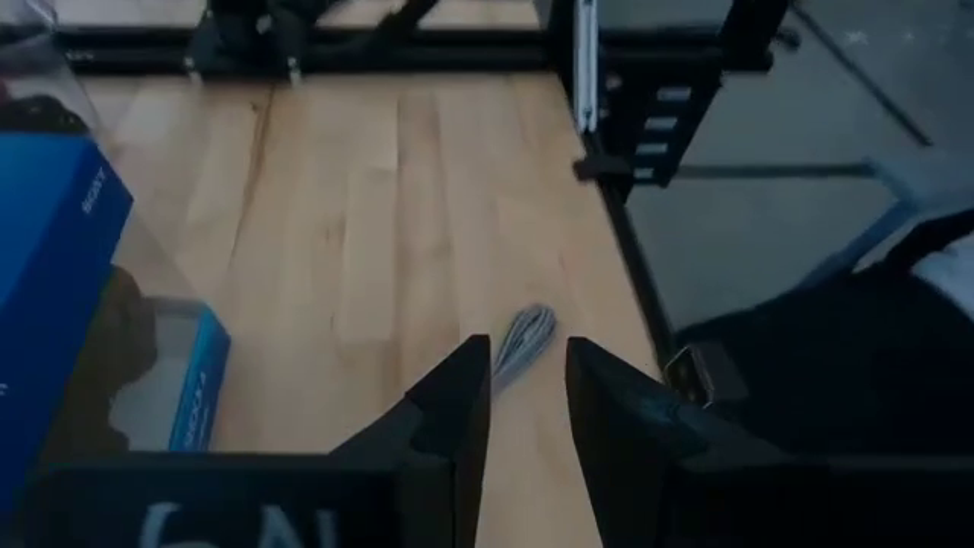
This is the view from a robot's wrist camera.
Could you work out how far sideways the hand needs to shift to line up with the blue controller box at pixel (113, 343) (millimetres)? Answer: Left 208 mm.
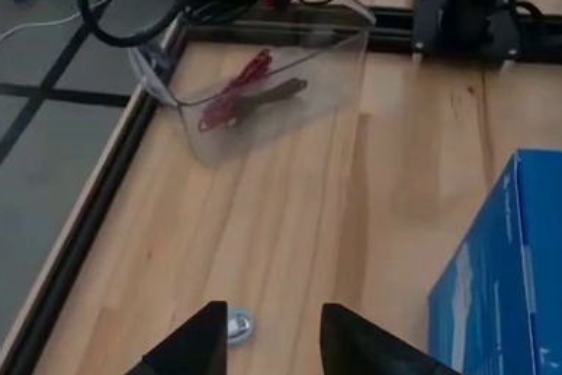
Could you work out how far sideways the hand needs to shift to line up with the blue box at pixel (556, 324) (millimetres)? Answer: Right 135 mm.
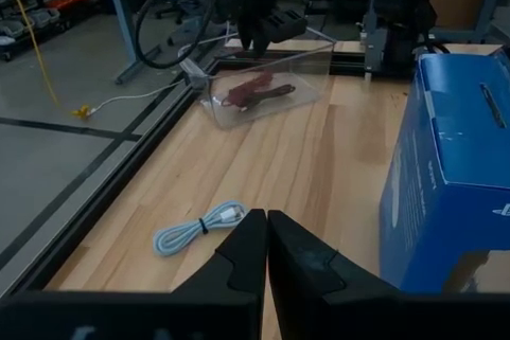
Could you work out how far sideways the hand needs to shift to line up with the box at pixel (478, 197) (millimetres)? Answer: Right 114 mm.
